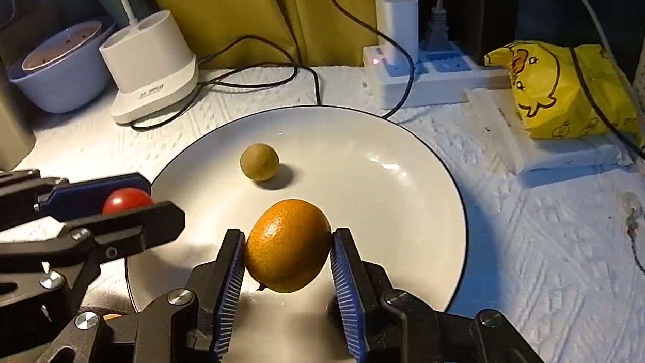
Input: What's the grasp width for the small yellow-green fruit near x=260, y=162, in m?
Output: ~0.023 m
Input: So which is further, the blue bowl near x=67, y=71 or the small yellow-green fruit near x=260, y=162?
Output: the blue bowl
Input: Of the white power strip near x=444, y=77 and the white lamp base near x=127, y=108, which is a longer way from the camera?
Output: the white lamp base
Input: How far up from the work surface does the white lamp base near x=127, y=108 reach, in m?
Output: ~0.023 m
